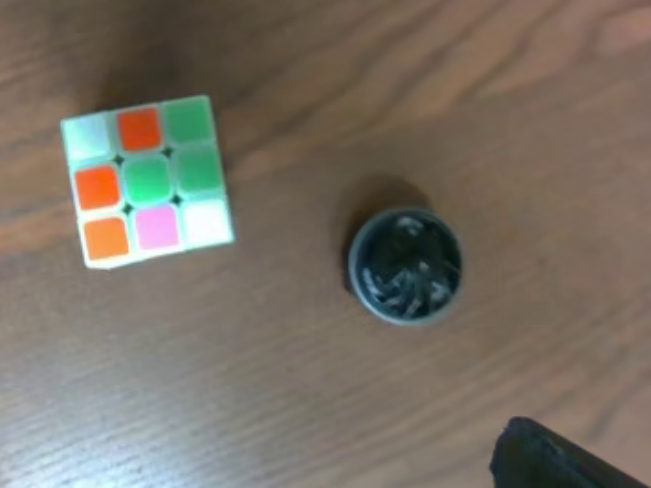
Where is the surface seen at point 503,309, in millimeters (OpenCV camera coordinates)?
(84, 32, 308)

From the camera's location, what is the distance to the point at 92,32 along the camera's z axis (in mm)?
261

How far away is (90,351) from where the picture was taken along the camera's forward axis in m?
0.256

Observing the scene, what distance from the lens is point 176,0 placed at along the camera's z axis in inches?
10.71

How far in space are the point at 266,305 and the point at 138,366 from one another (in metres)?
0.065

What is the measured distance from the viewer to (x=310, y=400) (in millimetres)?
282

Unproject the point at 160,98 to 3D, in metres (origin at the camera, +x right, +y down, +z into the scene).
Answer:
(-0.077, -0.068, 0.269)

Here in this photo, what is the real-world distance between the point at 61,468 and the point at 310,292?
13.9cm

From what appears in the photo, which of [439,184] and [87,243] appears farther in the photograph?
[439,184]

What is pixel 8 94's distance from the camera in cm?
25.0

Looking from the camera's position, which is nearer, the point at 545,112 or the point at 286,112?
the point at 286,112

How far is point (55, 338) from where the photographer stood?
0.252m

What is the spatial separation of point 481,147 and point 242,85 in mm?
121

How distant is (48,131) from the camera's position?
25.5 centimetres

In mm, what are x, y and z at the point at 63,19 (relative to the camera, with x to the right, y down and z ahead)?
(-121, -104, 258)

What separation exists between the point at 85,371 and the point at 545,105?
258 millimetres

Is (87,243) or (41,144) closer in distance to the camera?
(87,243)

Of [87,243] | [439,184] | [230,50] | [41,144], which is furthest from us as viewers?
[439,184]

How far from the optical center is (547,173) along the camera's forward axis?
1.040 feet

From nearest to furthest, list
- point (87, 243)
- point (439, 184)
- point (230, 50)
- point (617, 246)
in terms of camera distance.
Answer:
point (87, 243), point (230, 50), point (439, 184), point (617, 246)

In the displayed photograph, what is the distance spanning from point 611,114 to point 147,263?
0.243 meters

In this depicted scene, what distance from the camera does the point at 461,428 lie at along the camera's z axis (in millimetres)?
301

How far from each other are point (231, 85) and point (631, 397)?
25.0 centimetres
